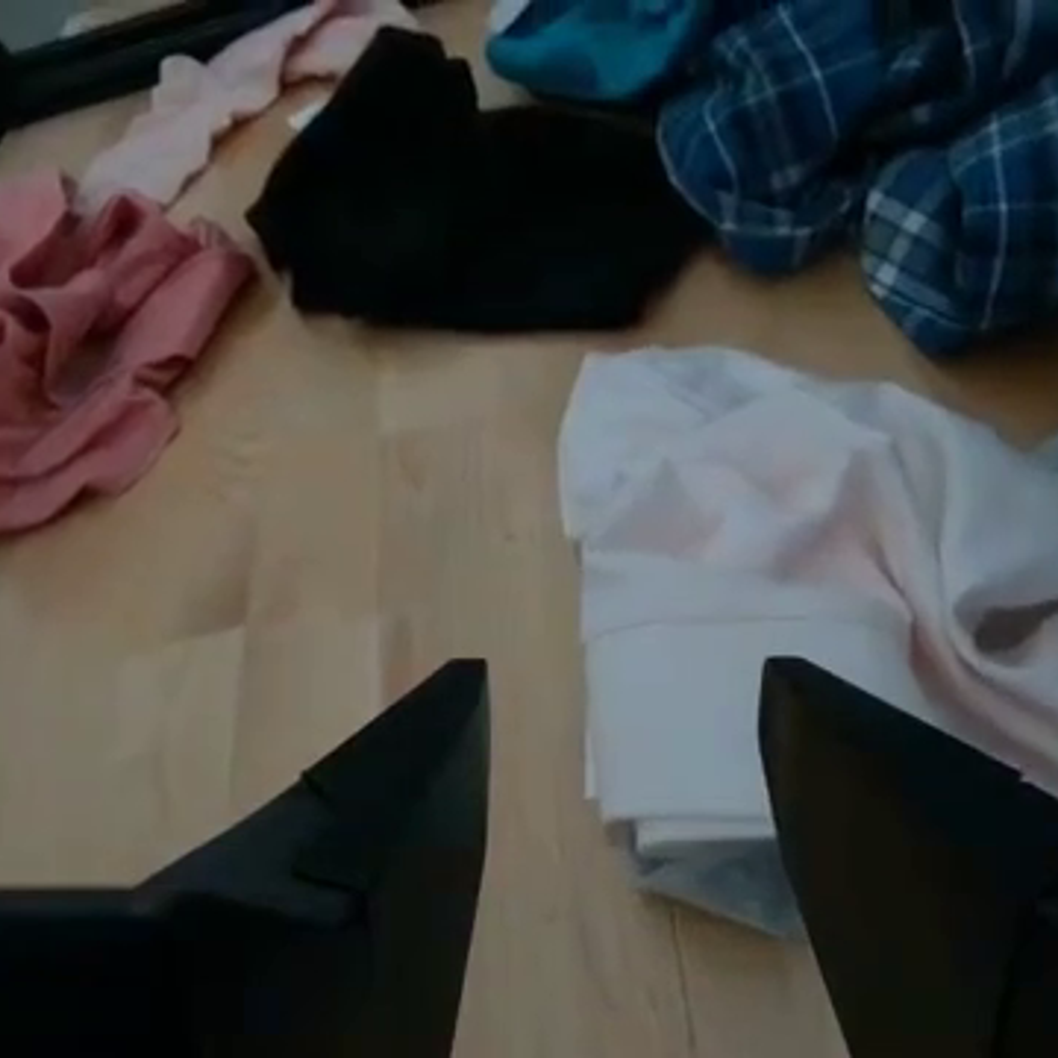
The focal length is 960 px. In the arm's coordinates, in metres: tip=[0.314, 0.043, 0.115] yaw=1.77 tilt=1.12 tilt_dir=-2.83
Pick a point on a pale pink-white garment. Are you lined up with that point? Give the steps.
Pale pink-white garment: at (809, 524)
Where the gripper would land if lowered vertically: (713, 1010)
Gap right in the picture ≈ 0.036 m
Gap up in the picture ≈ 0.081 m
Picture right, in the arm's axes = (cos(yaw), sin(yaw)) = (cos(1.77), sin(1.77)) = (-0.198, 0.980)
Picture up, in the arm's axes = (-sin(yaw), cos(yaw)) = (-0.980, -0.198)
Move = gap right × picture right + gap up × picture up = 0.036 × (-0.198, 0.980) + 0.081 × (-0.980, -0.198) = (-0.087, 0.019) m
New position = tip + move = (0.314, 0.043) + (-0.087, 0.019) = (0.227, 0.062) m
Length of the move = √((-0.087)² + 0.019²) = 0.089 m
Lined up (within 0.02 m)? 0.089 ≥ 0.02, so no
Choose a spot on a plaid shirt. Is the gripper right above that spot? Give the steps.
Plaid shirt: at (927, 127)
Where the gripper would land if lowered vertically: (713, 1010)
Gap right in the picture ≈ 0.103 m
Gap up in the picture ≈ 0.239 m
Picture right, in the arm's axes = (cos(yaw), sin(yaw)) = (cos(1.77), sin(1.77)) = (-0.198, 0.980)
Picture up, in the arm's axes = (-sin(yaw), cos(yaw)) = (-0.980, -0.198)
Move = gap right × picture right + gap up × picture up = 0.103 × (-0.198, 0.980) + 0.239 × (-0.980, -0.198) = (-0.255, 0.054) m
New position = tip + move = (0.314, 0.043) + (-0.255, 0.054) = (0.059, 0.097) m
Length of the move = √((-0.255)² + 0.054²) = 0.261 m
Lined up (within 0.02 m)? 0.261 ≥ 0.02, so no
